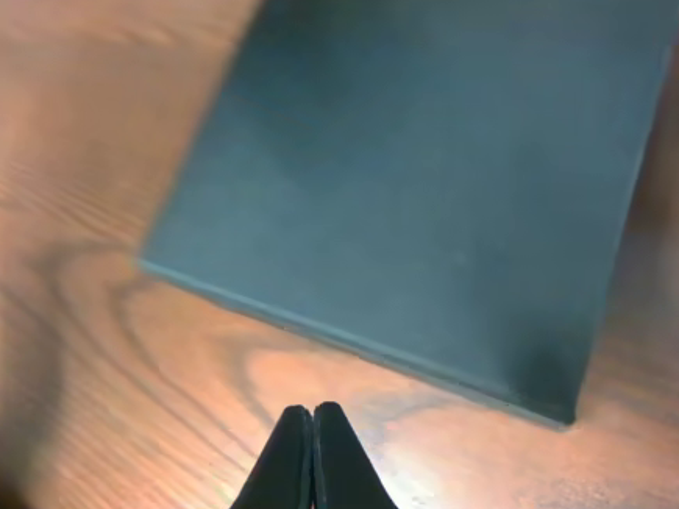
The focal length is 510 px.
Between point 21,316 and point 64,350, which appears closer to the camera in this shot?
point 64,350

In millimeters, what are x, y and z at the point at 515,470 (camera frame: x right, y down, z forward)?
(79, 98, 233)

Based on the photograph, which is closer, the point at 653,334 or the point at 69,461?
the point at 653,334

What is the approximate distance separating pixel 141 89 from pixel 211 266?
274 millimetres

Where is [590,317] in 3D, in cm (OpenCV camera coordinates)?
(8.0, 2.0, 16.7)

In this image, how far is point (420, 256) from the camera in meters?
0.193

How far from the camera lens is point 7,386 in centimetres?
36.6

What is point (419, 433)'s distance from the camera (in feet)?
0.829

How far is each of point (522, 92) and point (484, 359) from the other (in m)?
0.105

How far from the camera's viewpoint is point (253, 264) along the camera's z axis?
0.716 ft

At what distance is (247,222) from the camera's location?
0.745 ft

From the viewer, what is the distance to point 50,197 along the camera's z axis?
423 mm

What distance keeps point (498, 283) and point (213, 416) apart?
19.4cm

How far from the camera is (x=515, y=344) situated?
0.563ft

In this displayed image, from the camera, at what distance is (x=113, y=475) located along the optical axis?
0.307 metres

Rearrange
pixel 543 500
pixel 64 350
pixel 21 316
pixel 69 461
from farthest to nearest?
pixel 21 316, pixel 64 350, pixel 69 461, pixel 543 500

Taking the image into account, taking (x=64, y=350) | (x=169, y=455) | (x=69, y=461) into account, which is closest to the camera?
(x=169, y=455)

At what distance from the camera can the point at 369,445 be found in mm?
259

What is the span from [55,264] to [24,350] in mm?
70

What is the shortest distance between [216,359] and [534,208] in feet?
0.680

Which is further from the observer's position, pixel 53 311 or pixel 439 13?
pixel 53 311

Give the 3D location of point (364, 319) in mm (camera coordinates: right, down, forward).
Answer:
(9, 24, 193)

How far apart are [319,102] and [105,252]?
0.757ft
